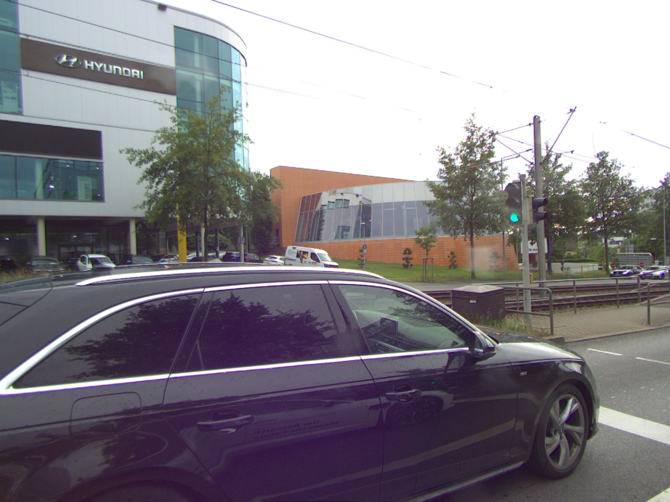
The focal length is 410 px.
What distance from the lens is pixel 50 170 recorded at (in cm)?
2845

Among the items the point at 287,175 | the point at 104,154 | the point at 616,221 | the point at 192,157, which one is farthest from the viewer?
the point at 287,175

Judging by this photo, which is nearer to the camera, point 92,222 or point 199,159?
point 199,159

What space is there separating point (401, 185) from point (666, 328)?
1857 inches

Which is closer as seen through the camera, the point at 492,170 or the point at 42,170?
the point at 42,170

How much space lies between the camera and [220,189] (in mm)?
22371

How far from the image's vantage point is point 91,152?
29.8m

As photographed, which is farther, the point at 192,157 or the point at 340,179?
the point at 340,179

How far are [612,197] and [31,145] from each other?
183ft

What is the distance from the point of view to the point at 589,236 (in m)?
50.3

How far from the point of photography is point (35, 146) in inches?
1098

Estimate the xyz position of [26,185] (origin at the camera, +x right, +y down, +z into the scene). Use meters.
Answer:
(-21.38, -4.36, 27.73)

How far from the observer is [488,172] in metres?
37.2

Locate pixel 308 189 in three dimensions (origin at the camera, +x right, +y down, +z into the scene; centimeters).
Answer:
(-426, -948, 6626)

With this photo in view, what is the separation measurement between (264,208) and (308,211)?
133ft

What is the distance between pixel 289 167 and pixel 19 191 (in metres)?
40.3

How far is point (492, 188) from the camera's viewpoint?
3664cm

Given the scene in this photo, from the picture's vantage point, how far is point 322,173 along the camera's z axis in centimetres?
6804

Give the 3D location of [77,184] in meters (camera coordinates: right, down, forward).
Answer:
(-18.85, -4.68, 29.41)

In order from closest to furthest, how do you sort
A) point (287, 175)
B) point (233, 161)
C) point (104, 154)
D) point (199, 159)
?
point (199, 159) → point (233, 161) → point (104, 154) → point (287, 175)

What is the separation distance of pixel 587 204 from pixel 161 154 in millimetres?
45909

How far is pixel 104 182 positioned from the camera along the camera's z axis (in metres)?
30.4

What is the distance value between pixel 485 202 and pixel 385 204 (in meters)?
29.1
